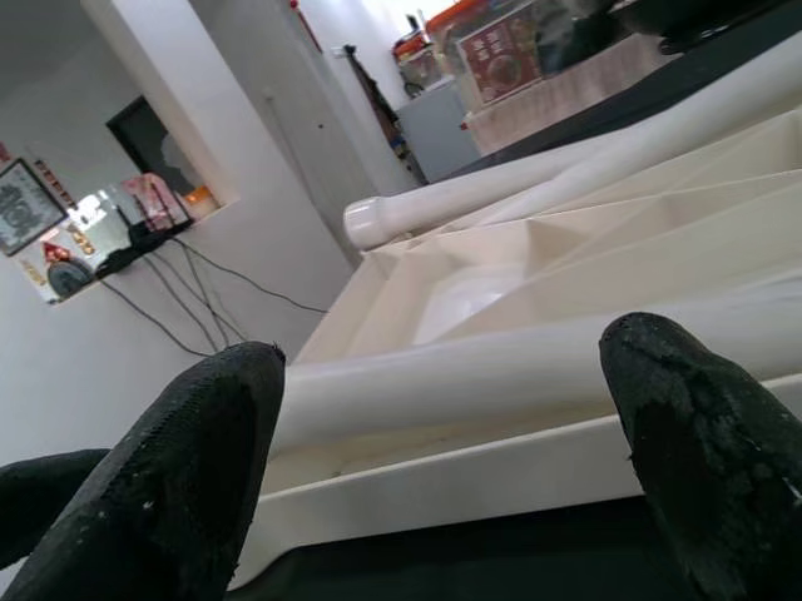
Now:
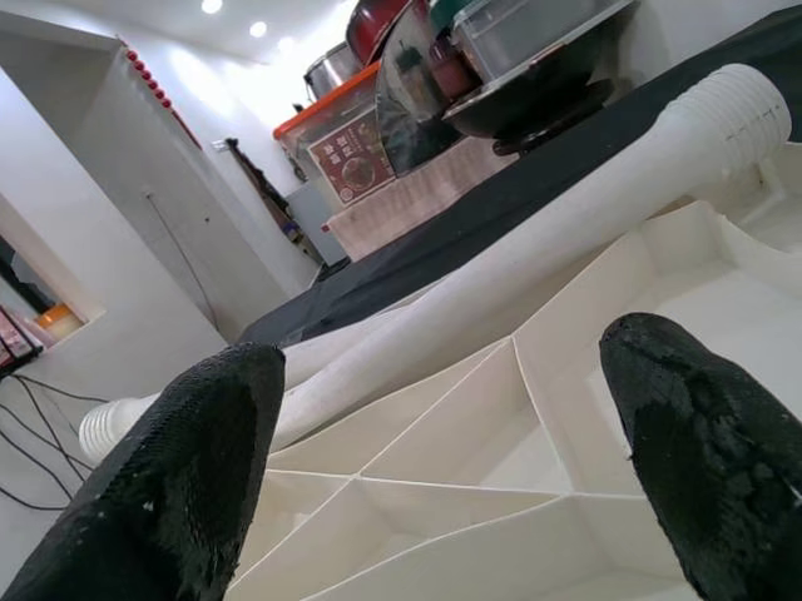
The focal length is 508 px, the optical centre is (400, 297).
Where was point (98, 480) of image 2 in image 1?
on the gripper
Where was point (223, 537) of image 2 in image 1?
on the gripper
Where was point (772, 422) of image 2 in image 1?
on the gripper
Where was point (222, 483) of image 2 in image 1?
on the gripper
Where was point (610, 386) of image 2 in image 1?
on the gripper
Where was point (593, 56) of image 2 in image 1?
out of view
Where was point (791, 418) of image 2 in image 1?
on the gripper
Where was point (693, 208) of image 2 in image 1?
out of view
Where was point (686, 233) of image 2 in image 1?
out of view
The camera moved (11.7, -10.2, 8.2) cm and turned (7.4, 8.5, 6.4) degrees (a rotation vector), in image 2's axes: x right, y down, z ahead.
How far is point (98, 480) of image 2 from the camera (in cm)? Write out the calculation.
Match in image 1: it moves with the camera, so can't triangulate
Depth by eye: about 6.2 cm
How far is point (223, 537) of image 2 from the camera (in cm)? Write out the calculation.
Match in image 1: it moves with the camera, so can't triangulate
Depth by eye: about 7.2 cm
